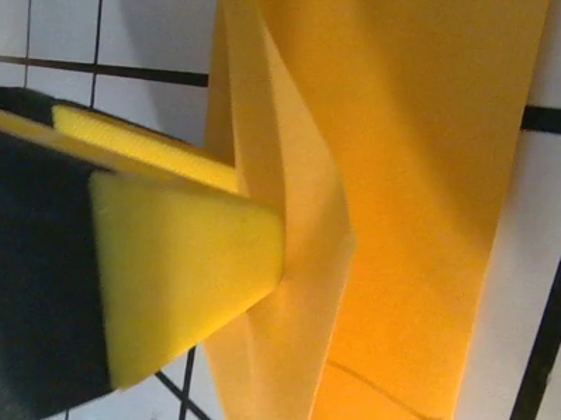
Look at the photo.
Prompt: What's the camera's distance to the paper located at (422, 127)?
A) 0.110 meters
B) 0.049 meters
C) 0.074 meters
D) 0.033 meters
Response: A

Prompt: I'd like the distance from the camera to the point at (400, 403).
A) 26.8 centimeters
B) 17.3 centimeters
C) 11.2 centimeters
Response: C

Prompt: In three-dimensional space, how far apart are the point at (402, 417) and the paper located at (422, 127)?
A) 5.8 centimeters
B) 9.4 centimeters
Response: A

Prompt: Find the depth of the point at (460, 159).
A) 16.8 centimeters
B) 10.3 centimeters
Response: B

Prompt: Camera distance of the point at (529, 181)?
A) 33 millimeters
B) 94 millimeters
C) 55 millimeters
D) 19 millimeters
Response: B

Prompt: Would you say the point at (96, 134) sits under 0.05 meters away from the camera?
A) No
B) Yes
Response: A

